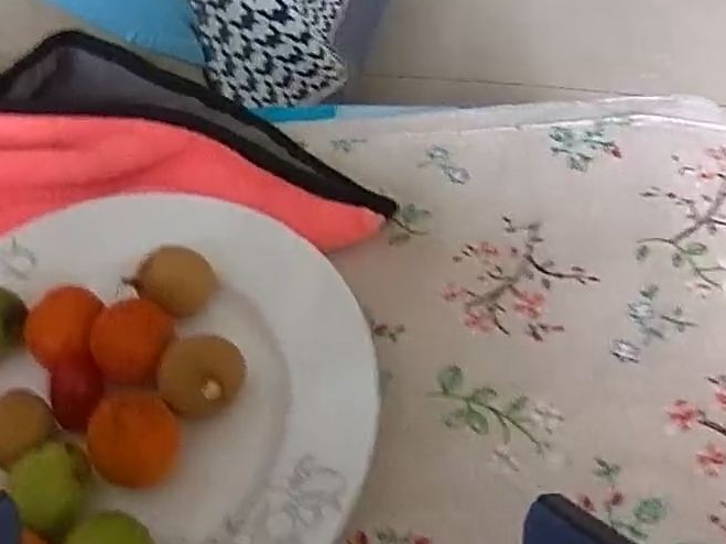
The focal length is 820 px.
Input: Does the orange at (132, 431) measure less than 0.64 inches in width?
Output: No
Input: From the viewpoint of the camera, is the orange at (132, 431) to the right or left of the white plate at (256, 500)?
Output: left
